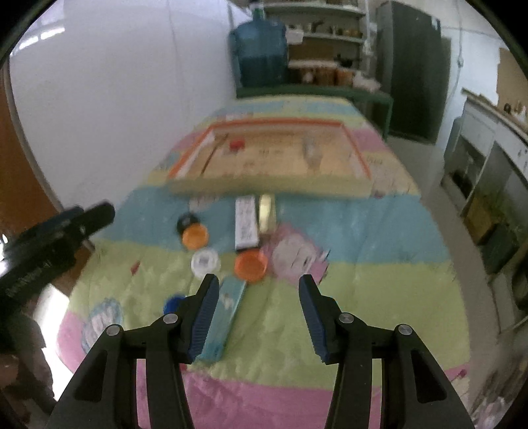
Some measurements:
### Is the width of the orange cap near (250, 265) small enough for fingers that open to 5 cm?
Yes

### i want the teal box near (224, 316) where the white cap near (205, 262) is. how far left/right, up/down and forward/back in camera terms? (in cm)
2.6 left, 4.1 up and 4.0 forward

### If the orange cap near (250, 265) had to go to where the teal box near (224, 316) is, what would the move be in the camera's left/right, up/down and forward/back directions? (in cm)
2.1 left, 3.9 down and 3.6 back

